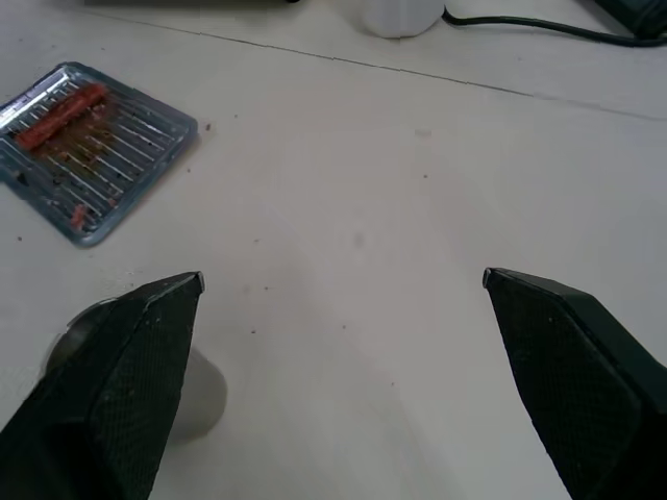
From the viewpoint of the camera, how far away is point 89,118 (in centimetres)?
39.6

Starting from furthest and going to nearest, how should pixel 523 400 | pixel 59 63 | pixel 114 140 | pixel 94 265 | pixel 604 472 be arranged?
pixel 59 63
pixel 114 140
pixel 94 265
pixel 523 400
pixel 604 472

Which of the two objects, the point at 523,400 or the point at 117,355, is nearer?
the point at 117,355

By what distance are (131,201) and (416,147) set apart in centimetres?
23.2

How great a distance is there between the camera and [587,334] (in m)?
0.066

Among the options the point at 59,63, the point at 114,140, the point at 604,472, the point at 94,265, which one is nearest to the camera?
the point at 604,472

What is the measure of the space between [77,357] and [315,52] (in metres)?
0.399

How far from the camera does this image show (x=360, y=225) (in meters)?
0.291

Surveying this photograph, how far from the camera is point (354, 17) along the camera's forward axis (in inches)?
16.54

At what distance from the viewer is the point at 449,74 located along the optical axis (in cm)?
35.5

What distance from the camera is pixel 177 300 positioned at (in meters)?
0.087

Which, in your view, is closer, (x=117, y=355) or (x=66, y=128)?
(x=117, y=355)

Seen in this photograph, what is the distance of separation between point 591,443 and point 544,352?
0.017 m

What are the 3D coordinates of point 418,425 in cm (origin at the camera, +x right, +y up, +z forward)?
(4.4, -8.7, 20.1)

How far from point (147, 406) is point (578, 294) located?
0.263 ft

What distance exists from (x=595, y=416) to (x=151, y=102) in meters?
0.423

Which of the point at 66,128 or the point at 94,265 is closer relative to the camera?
the point at 94,265

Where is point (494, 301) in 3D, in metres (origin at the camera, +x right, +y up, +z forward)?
(0.041, -0.013, 0.101)

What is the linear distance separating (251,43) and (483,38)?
9.04 inches

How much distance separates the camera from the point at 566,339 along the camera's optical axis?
0.070 meters

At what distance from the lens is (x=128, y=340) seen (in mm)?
65

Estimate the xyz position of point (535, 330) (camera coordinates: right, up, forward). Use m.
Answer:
(0.041, -0.016, 0.081)

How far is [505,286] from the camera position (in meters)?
0.095
